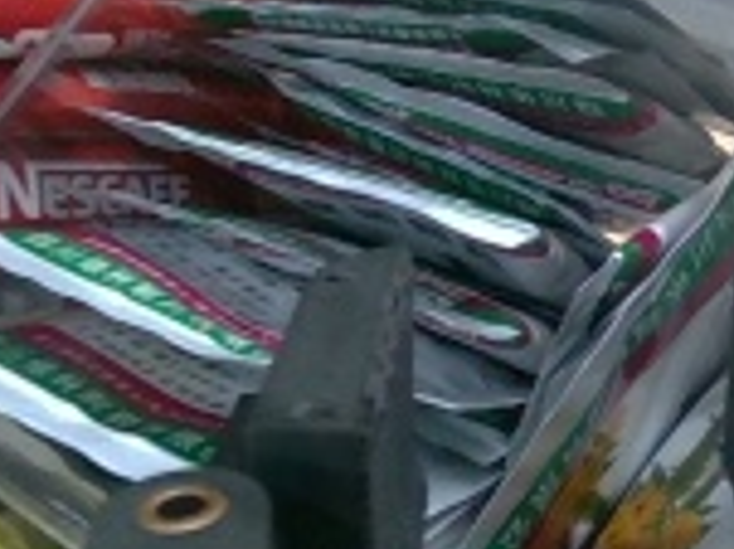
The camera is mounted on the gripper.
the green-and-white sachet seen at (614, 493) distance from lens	4.6 inches.
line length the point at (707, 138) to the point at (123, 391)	3.3 inches.
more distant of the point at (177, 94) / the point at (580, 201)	The point at (177, 94).
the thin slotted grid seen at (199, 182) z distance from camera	Not in frame.
